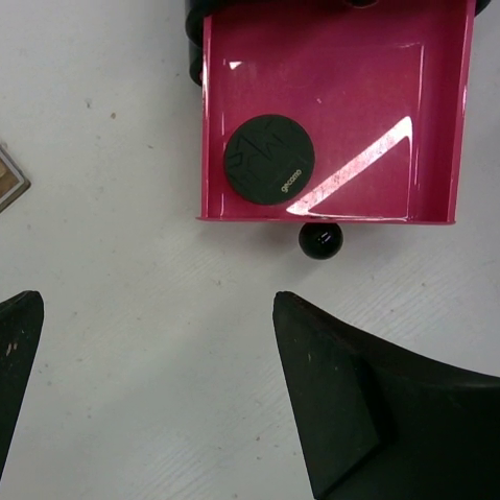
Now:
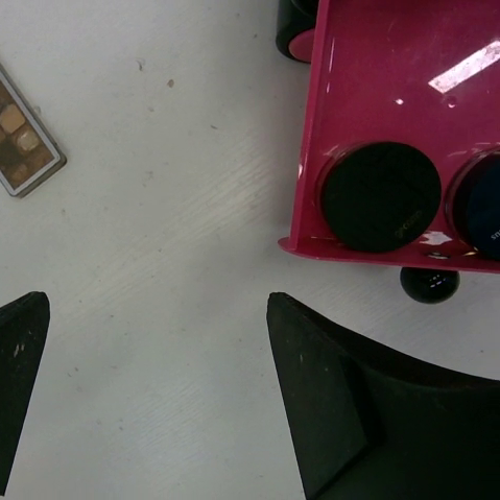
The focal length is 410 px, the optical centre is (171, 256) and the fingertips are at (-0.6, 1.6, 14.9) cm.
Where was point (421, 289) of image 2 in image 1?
[316, 247]
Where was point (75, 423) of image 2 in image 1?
[47, 416]
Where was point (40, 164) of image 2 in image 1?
[7, 188]
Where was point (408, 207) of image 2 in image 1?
[290, 166]
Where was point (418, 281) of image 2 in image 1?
[312, 241]
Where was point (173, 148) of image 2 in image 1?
[119, 167]
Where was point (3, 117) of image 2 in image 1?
out of view
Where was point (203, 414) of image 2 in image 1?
[162, 395]
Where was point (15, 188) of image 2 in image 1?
out of view
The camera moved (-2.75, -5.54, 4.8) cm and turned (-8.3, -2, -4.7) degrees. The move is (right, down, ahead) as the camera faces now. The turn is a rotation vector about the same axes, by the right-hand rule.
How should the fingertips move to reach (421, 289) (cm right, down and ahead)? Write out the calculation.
Match in image 1: (316, 247)
Lens distortion: small
Without the rotation = (316, 247) rotated by (8.3, 2, 4.7) degrees = (337, 199)
Shift in y = 199 - 289 = -90 px
Pixels from centre = 199 - 256 = -57 px
Depth = (focal length × move down - pixels from centre × move ahead) / shift = (410 × (-5.54) - (-57) × 4.8) / (-90) = (-2271.4 - (-273.6)) / (-90) = -1997.8 / (-90) = 22.2 cm
Right of the camera ≈ 13.7 cm
Down from the camera ≈ 1.8 cm
From the fingertips = (right, down, depth) - fingertips = (13.7, 1.8, 22.2) - (-0.6, 1.6, 14.9) = (14.3, 0.2, 7.3) cm
Is that point where the fingertips would close? no
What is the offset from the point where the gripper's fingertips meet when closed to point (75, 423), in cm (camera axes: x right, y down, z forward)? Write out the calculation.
Match in image 1: (47, 416)
Lens distortion: small
Without the rotation = (47, 416) rotated by (8.3, 2, 4.7) degrees = (58, 340)
Shift in y = 340 - 423 = -83 px
Pixels from centre = 340 - 256 = 84 px
Depth = (focal length × move down - pixels from centre × move ahead) / shift = (410 × (-5.54) - 84 × 4.8) / (-83) = (-2271.4 - 403.2) / (-83) = -2674.6 / (-83) = 32.2 cm
Right of the camera ≈ -7.6 cm
Down from the camera ≈ 13.3 cm
From the fingertips = (right, down, depth) - fingertips = (-7.6, 13.3, 32.2) - (-0.6, 1.6, 14.9) = (-7.0, 11.7, 17.3) cm
Is that point where the fingertips would close? no
